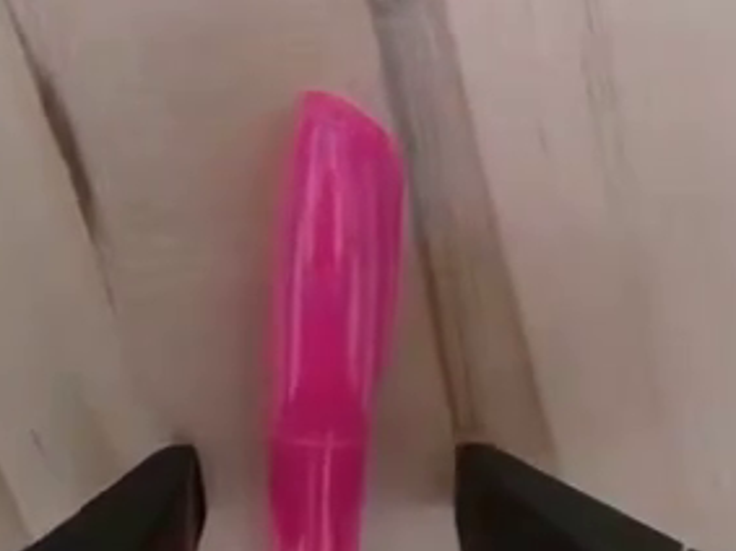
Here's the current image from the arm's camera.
The z-distance from the camera to the short pink marker at column 326, row 417 is 101 mm.
From the lens, pixel column 607, row 279 is about 113 mm away.
The estimated distance from the short pink marker at column 326, row 417 to pixel column 313, row 14 is 47 mm.
The camera is separated from pixel column 591, row 417 by 116 mm.
